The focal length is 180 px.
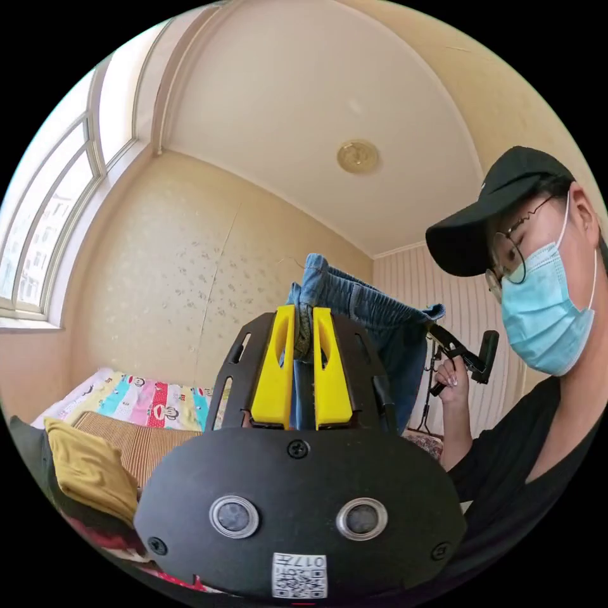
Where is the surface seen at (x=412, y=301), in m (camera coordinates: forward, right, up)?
(2.501, 1.656, 0.133)

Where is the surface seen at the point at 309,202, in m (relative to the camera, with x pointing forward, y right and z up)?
(2.143, 0.052, 1.430)

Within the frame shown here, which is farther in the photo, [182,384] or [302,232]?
[302,232]

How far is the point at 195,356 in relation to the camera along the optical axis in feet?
4.870

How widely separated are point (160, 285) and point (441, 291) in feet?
11.253

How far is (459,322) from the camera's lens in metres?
1.916

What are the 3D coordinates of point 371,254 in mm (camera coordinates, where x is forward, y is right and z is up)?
(3090, 1211, 1028)

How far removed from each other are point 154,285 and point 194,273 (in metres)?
0.406

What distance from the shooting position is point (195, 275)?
1.514m

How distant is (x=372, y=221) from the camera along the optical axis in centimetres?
229.9

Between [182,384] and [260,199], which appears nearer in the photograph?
[182,384]

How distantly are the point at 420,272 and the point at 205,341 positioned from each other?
3.089 meters

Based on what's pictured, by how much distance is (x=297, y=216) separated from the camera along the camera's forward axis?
7.359 feet

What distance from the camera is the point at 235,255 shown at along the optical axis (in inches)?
68.93

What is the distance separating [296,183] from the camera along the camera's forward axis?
187.1cm

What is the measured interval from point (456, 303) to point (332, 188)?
2261 millimetres

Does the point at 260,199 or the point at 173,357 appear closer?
the point at 173,357

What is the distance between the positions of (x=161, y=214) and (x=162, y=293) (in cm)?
79.8

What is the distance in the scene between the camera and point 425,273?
2.445m

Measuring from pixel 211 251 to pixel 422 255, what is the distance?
302.3 centimetres

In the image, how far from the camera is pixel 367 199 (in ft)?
6.411
